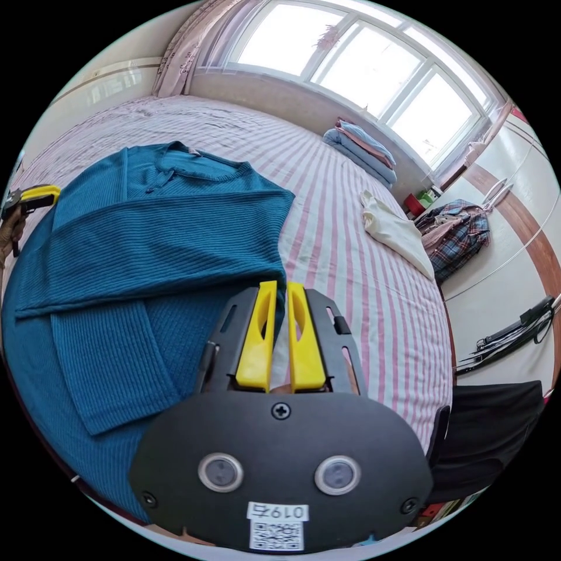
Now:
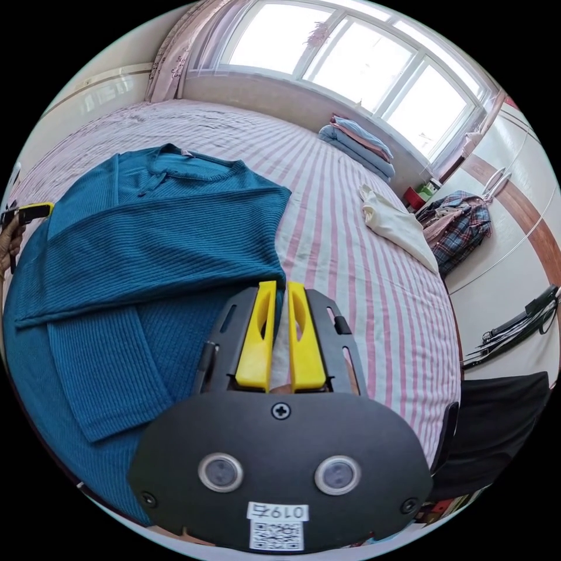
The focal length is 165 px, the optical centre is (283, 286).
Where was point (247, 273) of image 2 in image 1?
[251, 269]
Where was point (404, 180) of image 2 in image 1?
[405, 186]
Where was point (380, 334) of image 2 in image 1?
[374, 336]
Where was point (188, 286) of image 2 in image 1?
[196, 283]
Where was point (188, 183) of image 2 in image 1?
[195, 182]
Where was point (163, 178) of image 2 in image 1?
[171, 176]
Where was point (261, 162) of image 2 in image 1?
[266, 164]
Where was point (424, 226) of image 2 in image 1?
[423, 233]
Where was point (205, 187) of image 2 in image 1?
[212, 187]
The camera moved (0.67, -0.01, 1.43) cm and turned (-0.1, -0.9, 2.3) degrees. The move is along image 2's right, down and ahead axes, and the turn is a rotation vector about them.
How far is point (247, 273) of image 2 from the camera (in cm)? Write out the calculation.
Match in image 1: (251, 269)
Lens distortion: small
Without the rotation = (251, 269) rotated by (0.1, 0.9, -2.3) degrees = (253, 270)
Disparity in x = 253 - 247 = 6 px, too small to triangulate
Depth ≈ 20.3 cm
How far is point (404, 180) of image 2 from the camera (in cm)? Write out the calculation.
Match in image 1: (405, 186)
Lens distortion: too large to triangulate
Depth ≈ 150.6 cm
